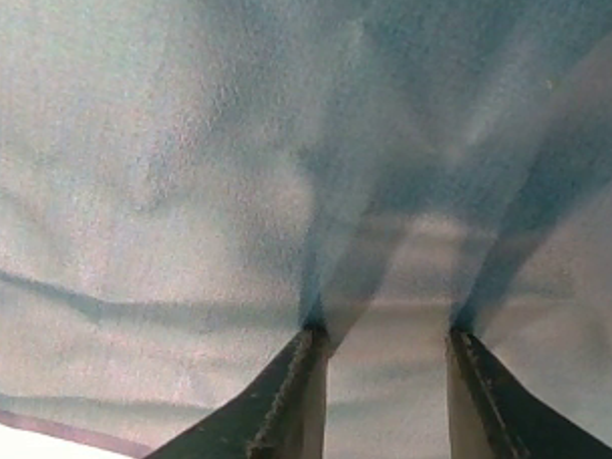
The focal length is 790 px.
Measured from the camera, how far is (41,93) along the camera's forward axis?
0.373 ft

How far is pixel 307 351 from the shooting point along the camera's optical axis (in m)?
0.133

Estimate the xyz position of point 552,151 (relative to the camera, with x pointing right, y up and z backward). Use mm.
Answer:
(36, 11, -112)

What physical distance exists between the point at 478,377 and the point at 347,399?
2.09 inches

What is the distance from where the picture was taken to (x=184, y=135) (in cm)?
11.7

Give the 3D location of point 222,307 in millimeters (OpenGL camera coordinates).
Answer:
(-15, -14, -144)

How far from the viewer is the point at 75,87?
11.3 centimetres

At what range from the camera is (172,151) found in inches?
4.67

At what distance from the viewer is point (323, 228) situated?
0.128 metres

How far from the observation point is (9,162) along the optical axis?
0.124 meters

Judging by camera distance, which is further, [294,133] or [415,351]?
[415,351]

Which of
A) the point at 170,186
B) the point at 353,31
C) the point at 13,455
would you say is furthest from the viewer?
the point at 13,455

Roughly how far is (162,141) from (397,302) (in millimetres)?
50

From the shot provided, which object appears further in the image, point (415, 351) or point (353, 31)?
point (415, 351)

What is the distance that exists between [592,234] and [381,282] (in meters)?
0.036

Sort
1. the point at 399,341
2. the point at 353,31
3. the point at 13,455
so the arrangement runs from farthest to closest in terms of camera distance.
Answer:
the point at 13,455 → the point at 399,341 → the point at 353,31

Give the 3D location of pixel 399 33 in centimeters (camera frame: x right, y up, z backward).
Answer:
(1.2, 2.5, -10.2)

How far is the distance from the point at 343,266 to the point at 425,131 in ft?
0.103

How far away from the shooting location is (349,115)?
0.365ft

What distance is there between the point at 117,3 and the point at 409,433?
11.0 centimetres

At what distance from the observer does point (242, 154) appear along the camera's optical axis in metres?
0.118

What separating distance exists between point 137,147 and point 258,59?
0.025 metres

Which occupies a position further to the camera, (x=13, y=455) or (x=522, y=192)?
(x=13, y=455)
